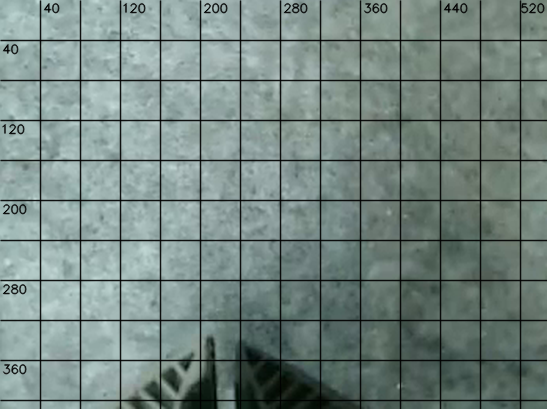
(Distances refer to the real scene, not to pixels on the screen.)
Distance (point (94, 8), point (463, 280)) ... 86 mm
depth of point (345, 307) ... 126 mm
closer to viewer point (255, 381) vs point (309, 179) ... point (255, 381)
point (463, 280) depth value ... 127 mm
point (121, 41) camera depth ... 136 mm
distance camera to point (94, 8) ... 138 mm
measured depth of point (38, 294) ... 127 mm
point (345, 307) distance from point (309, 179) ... 25 mm
